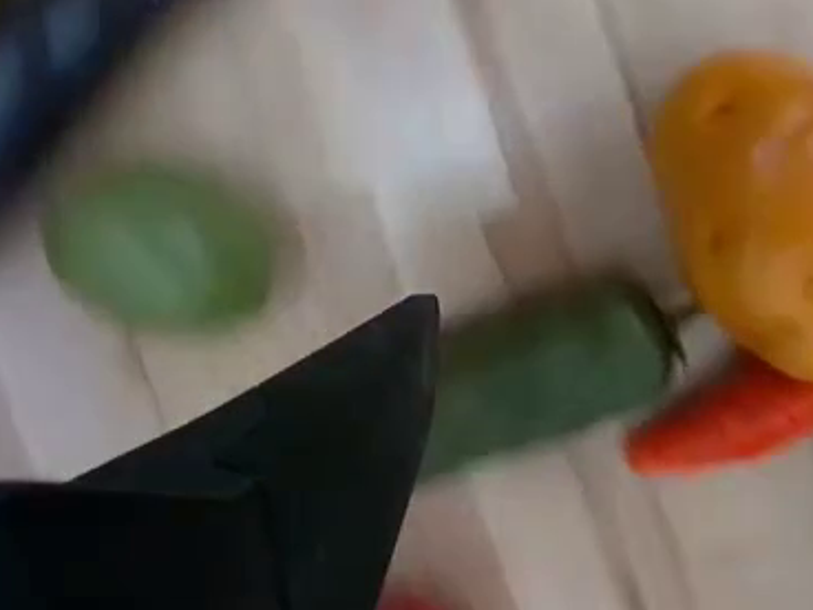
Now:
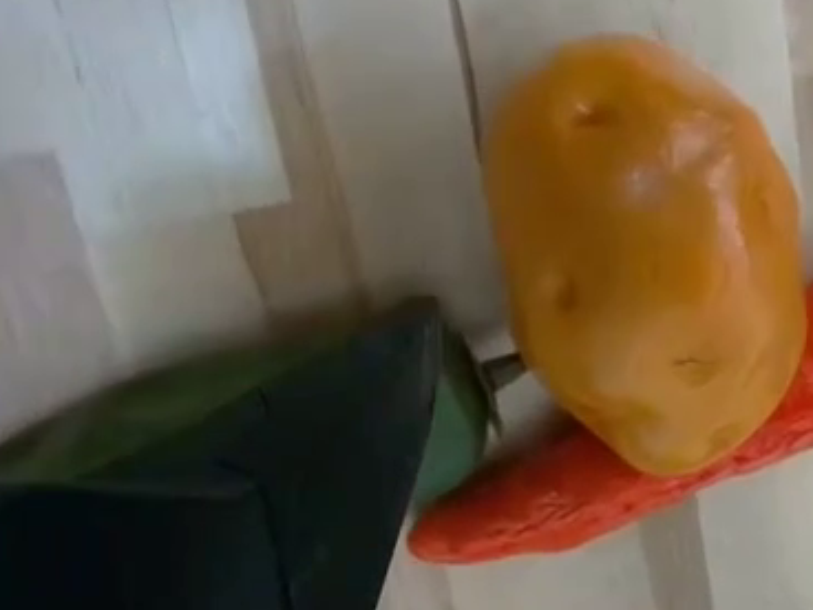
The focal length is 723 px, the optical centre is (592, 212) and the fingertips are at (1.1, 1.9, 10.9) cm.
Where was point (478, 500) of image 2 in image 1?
[678, 419]
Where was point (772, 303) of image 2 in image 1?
out of view
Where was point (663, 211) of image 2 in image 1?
[777, 172]
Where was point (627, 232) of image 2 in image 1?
[752, 193]
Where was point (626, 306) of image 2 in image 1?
[761, 246]
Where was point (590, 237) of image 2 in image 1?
[729, 198]
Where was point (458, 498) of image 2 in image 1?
[662, 418]
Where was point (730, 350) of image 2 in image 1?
out of view
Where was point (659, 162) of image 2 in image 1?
[772, 137]
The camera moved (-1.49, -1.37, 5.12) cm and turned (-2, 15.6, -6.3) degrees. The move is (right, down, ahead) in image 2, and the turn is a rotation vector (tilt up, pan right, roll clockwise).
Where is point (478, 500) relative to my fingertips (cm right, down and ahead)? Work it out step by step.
Same point in image 1: (678, 419)
Lens distortion: small
Without the rotation = (678, 419) rotated by (2, -15.6, 6.3) degrees = (458, 391)
Parallax in y = 391 − 500 = -109 px
Pixels from centre = 391 − 212 = 179 px
Depth = (focal length × move down − pixels from centre × move ahead) ÷ parallax = (723 × (-1.37) − 179 × 5.12) ÷ (-109) = (-990.51 − 916.48) ÷ (-109) = -1906.99 ÷ (-109) = 17.5 cm
Right of the camera = (x − centre x) × depth ÷ focal length = (478 − 592) × 17.5 ÷ 723 = -2.8 cm
Down from the camera = (y − centre y) × depth ÷ focal length = (500 − 212) × 17.5 ÷ 723 = 7.0 cm
From the fingertips = (right, down, depth) − fingertips = (-2.8, 7.0, 17.5) − (1.1, 1.9, 10.9) = (-3.9, 5.1, 6.6) cm
Would closing now pinch that exact spot? no
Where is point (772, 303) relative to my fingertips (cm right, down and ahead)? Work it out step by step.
Same point in image 1: out of view, so can't triangulate
Depth by eye ≈ 14.0 cm
Right of the camera = (x − centre x) × depth ÷ focal length = (772 − 592) × 14.0 ÷ 723 = 3.5 cm
Down from the camera = (y − centre y) × depth ÷ focal length = (303 − 212) × 14.0 ÷ 723 = 1.8 cm
From the fingertips = (right, down, depth) − fingertips = (3.5, 1.8, 14.0) − (1.1, 1.9, 10.9) = (2.4, -0.1, 3.1) cm
Would closing now pinch that exact spot? no
